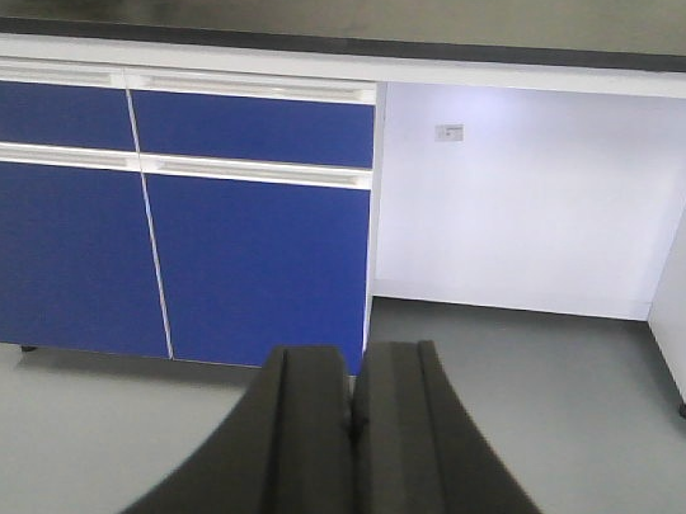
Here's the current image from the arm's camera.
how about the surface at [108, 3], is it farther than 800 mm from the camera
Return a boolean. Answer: true
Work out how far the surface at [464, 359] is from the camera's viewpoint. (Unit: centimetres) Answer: 135
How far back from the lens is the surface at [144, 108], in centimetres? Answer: 100
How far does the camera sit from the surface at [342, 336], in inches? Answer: 47
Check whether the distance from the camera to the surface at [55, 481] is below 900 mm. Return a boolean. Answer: false
